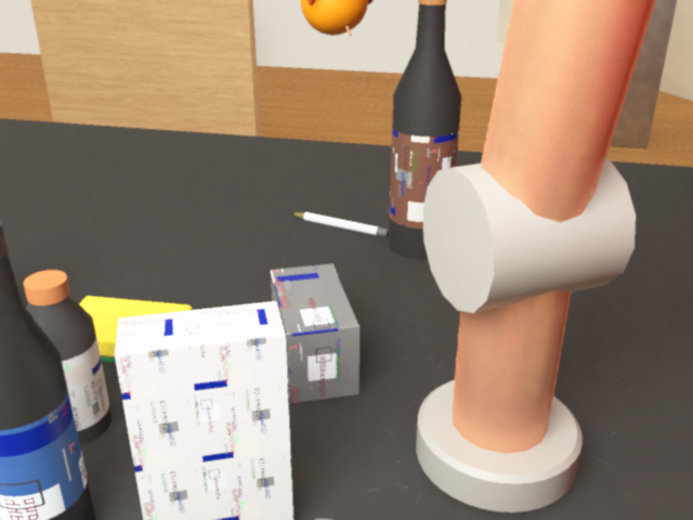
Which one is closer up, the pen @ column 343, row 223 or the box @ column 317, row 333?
The box
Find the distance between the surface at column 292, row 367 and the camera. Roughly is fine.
Approximately 0.61 m
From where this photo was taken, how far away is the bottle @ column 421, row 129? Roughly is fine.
Approximately 0.79 m
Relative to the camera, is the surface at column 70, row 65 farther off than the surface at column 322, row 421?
Yep
